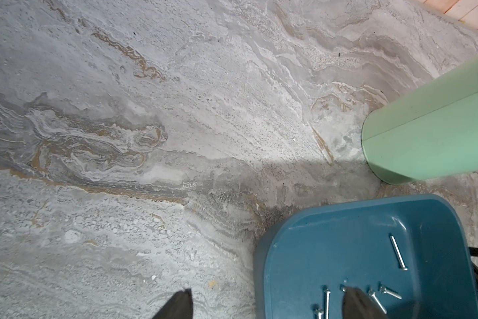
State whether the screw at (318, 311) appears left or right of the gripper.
right
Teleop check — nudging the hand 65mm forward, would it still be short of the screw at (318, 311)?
yep
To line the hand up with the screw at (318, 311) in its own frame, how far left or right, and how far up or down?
right by 53mm, down by 140mm
